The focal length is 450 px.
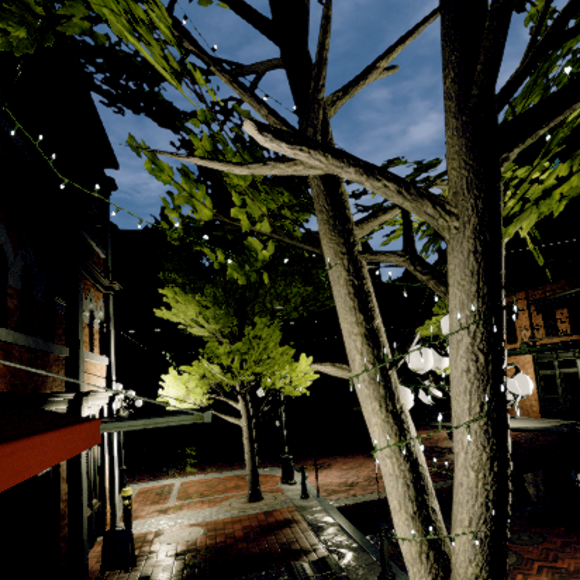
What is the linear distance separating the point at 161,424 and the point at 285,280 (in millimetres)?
6925

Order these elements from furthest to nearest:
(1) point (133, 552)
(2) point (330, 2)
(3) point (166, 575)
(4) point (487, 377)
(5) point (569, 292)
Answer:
1. (5) point (569, 292)
2. (1) point (133, 552)
3. (3) point (166, 575)
4. (2) point (330, 2)
5. (4) point (487, 377)

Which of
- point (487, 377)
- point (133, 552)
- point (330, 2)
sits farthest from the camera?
point (133, 552)

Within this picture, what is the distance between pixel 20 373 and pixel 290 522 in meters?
6.54

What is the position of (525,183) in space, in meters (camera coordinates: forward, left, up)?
(2.96, -1.62, 0.72)

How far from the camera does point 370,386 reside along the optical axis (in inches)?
130

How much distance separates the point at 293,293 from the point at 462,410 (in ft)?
33.4

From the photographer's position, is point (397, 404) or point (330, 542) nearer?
point (397, 404)

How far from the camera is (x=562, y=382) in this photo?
68.5ft

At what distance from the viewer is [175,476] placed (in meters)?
18.4

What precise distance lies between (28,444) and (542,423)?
78.2ft

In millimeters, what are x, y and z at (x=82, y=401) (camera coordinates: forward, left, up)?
(8902, 3843, -2166)

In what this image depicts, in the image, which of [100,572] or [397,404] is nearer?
[397,404]

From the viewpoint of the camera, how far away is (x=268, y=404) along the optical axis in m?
12.8

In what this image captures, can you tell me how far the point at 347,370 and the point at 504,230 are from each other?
61.4 inches

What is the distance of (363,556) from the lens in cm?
761

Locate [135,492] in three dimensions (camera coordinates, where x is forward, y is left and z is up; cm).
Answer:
(1557, 513, -694)

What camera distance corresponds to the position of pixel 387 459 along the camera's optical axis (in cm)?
308

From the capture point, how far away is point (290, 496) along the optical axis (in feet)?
41.0

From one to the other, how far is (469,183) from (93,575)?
966cm

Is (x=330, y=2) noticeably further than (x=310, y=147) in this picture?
Yes

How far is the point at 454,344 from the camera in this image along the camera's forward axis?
8.67ft

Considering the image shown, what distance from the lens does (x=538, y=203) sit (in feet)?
8.46
